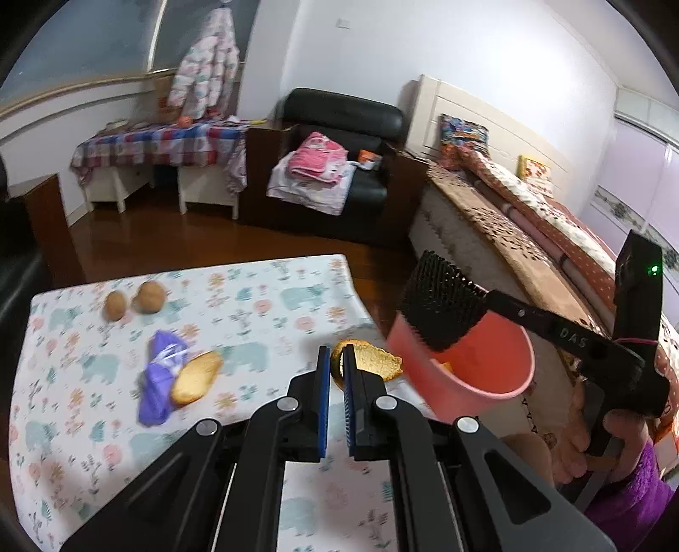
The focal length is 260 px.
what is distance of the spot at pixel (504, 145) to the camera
150.0 cm

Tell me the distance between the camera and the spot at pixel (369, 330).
31.4 cm

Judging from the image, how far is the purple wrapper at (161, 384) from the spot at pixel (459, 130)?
193.2 cm

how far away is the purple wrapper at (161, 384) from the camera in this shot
18.1 cm

